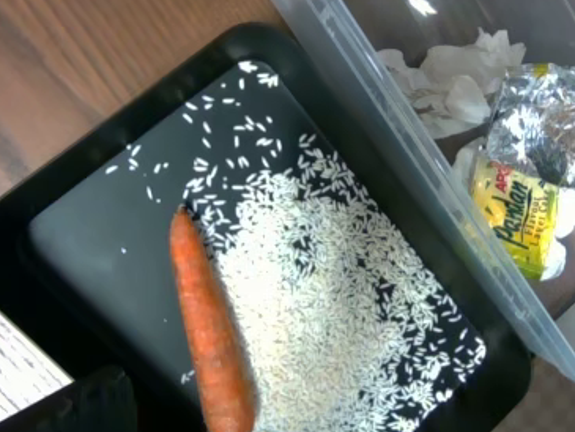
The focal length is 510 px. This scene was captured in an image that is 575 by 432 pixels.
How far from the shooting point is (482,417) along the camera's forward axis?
1.065ft

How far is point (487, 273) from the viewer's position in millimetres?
270

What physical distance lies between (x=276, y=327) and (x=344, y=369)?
5.2 cm

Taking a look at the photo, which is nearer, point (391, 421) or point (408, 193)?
point (408, 193)

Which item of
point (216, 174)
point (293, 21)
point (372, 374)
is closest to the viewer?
point (293, 21)

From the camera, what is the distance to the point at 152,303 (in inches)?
11.78

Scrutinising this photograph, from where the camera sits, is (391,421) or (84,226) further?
(391,421)

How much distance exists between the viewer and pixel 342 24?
20.9cm

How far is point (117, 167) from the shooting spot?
29.2 centimetres

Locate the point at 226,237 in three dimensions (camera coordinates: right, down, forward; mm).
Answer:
(-34, 12, 301)

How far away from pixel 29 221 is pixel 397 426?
24.7 centimetres

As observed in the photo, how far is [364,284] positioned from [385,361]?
53 millimetres

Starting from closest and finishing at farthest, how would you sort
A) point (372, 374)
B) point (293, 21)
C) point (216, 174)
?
point (293, 21), point (216, 174), point (372, 374)

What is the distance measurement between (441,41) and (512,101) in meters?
0.07

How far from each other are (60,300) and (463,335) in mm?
241

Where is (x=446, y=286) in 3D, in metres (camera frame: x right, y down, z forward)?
(0.104, 0.046, 0.323)

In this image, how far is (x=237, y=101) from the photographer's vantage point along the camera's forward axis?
0.30m

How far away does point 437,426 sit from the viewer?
32.9cm

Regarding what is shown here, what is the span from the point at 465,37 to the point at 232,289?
0.21 m

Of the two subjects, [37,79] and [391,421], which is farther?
[391,421]

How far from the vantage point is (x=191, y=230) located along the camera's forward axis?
287 mm

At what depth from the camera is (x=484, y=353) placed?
0.33m

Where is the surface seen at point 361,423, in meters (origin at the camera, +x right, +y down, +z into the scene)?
(0.048, 0.132, 0.322)
